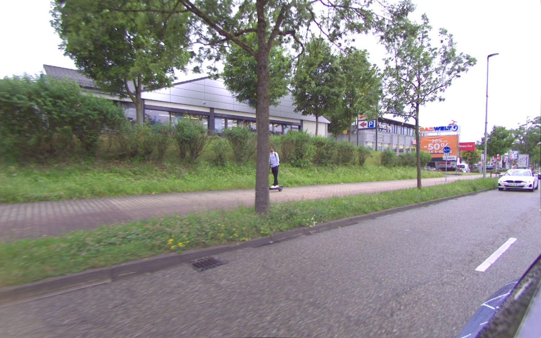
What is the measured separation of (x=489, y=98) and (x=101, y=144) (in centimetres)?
2853

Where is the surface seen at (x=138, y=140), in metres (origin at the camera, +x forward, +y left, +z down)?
(13.59, 6.23, -1.18)

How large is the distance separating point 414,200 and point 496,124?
2222cm

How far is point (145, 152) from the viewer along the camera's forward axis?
14.4 meters

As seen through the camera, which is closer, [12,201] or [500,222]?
[500,222]

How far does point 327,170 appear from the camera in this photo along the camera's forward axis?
2165cm

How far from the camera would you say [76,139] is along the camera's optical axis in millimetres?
11984

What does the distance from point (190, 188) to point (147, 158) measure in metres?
4.05

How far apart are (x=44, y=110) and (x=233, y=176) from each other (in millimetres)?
7815

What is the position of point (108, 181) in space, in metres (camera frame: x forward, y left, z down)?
(10.42, 5.89, 0.56)

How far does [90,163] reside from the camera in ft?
40.7

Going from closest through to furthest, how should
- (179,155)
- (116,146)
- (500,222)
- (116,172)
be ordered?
(500,222) < (116,172) < (116,146) < (179,155)

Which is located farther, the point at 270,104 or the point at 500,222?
the point at 500,222

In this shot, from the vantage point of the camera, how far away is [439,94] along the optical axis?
12662 mm

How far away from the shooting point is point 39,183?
31.4 feet

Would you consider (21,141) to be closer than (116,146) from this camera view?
Yes

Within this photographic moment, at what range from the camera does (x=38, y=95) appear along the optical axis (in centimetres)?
1065

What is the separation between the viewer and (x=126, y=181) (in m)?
10.6

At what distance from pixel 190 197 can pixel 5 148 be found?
23.8 feet

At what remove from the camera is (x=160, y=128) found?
13872 mm

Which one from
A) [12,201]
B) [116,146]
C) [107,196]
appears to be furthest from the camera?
[116,146]

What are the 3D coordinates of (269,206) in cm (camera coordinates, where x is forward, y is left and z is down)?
(693, -6, 98)

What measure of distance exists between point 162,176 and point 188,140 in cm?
215
